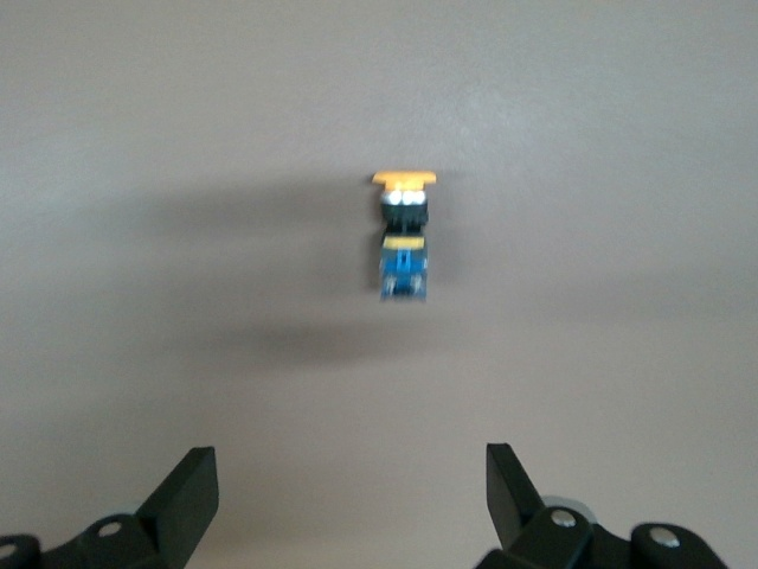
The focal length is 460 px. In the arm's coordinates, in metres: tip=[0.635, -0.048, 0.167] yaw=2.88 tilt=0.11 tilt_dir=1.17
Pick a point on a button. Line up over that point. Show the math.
Button: pixel (403, 236)
Where the gripper would land: (367, 316)
Gap right in the image ≈ 0.024 m
Gap up in the image ≈ 0.060 m
Image right, in the arm's axes = (cos(yaw), sin(yaw)) = (cos(2.88), sin(2.88)) = (-0.966, 0.259)
Image up, in the arm's axes = (-sin(yaw), cos(yaw)) = (-0.259, -0.966)
Move = gap right × image right + gap up × image up = 0.024 × (-0.966, 0.259) + 0.060 × (-0.259, -0.966) = (-0.039, -0.052) m
Target = tip + move = (0.635, -0.048) + (-0.039, -0.052) = (0.596, -0.100) m
Length of the move = √((-0.039)² + (-0.052)²) = 0.065 m
Lined up to begin with (within 0.02 m)? 0.065 ≥ 0.02, so no
